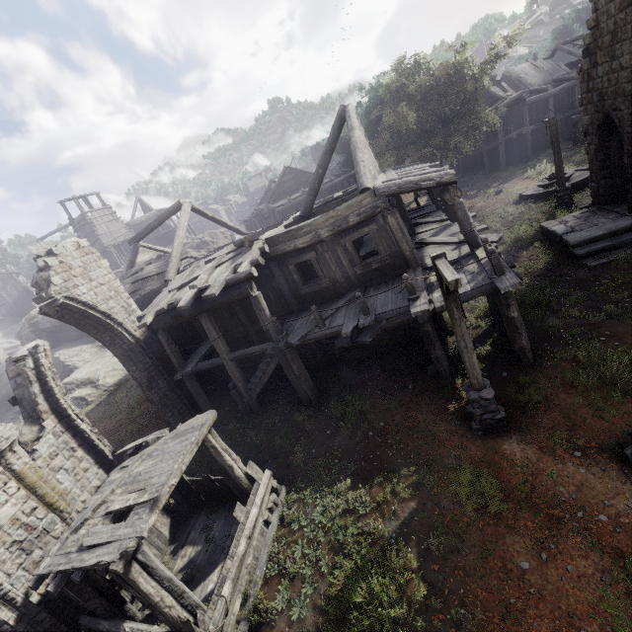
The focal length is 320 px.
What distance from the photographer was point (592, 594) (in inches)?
191

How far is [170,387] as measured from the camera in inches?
520

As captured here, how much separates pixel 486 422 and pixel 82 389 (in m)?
24.1

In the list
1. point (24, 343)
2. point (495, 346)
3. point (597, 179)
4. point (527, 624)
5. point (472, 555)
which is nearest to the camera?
point (527, 624)

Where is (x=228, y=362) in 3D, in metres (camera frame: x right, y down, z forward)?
(-3.28, 1.76, 11.86)

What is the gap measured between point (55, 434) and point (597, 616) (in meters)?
11.8

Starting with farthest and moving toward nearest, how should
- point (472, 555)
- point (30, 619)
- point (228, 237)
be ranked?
1. point (228, 237)
2. point (30, 619)
3. point (472, 555)

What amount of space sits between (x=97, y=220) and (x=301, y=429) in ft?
117

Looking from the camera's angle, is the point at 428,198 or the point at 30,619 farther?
the point at 428,198

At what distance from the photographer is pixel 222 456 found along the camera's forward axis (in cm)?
744

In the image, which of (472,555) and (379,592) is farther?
(472,555)

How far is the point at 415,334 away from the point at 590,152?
1183cm

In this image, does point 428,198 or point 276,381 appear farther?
point 428,198

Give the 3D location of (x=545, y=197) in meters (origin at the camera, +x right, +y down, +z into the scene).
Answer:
(14.45, -7.49, 19.89)

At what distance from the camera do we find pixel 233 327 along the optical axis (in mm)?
13930

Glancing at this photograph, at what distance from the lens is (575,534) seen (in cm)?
557

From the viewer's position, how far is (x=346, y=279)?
38.7ft

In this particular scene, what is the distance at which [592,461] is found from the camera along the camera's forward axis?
6.42 meters

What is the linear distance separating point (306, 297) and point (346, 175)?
102 feet

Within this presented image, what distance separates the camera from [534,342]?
975cm

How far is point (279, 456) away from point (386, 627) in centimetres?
518

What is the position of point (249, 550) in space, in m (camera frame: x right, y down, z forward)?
(-1.47, 5.16, 6.95)

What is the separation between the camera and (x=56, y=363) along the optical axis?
24.0m
